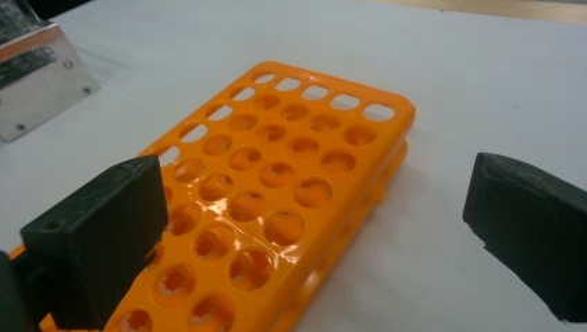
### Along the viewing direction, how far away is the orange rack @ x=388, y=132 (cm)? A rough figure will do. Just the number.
16

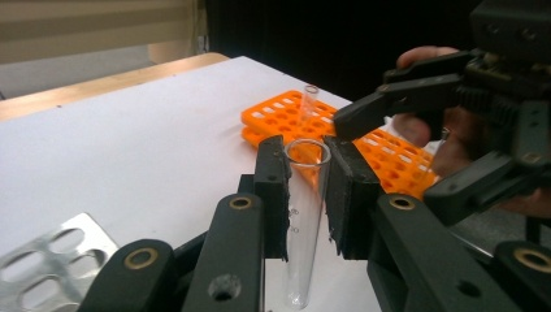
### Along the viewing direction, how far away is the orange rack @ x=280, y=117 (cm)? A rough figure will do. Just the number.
38

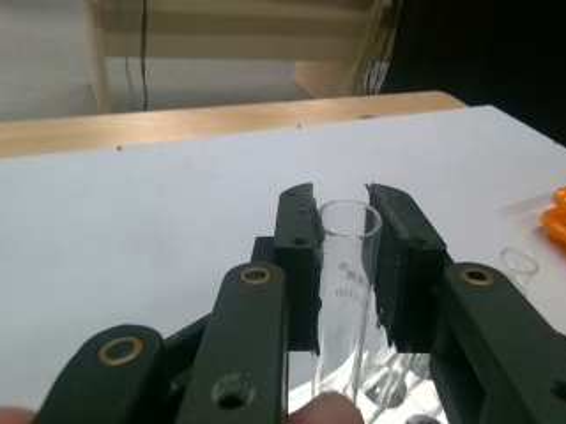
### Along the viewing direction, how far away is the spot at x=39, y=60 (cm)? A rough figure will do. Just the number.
206

